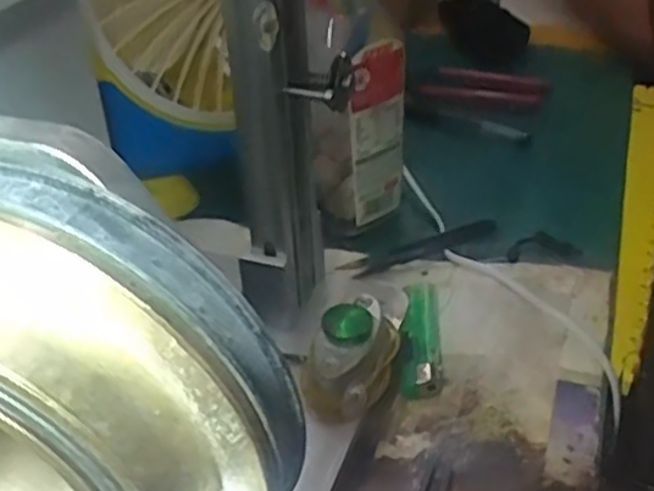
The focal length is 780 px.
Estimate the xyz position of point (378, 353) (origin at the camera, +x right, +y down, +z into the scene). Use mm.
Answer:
(24, 50, 362)

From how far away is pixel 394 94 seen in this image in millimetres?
449

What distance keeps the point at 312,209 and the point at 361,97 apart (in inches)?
3.27

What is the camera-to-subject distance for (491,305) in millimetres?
416

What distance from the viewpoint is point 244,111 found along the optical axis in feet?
1.114

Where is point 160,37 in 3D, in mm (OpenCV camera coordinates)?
(-100, -125, 474)

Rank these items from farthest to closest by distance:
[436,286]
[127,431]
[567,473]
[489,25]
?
1. [489,25]
2. [436,286]
3. [567,473]
4. [127,431]

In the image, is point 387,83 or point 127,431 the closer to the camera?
point 127,431

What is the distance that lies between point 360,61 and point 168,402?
0.296m

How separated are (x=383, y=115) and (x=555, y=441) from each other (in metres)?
0.206

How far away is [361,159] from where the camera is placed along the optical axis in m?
0.462

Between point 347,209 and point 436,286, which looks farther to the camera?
point 347,209

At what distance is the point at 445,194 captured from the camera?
60.7 cm

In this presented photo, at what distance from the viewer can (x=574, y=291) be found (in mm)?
418

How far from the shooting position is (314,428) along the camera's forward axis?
1.142ft

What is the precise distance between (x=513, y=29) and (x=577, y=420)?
1.464 feet

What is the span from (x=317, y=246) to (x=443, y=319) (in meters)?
0.077

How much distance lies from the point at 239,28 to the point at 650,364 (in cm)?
98.5

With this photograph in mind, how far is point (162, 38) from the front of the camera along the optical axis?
47.3cm

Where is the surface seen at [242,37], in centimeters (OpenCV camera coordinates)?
(-3.4, -8.4, 31.8)

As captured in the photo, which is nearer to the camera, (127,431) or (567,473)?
(127,431)

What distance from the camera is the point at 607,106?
70.7 centimetres

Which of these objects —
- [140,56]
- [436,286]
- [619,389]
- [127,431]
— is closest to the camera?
[127,431]
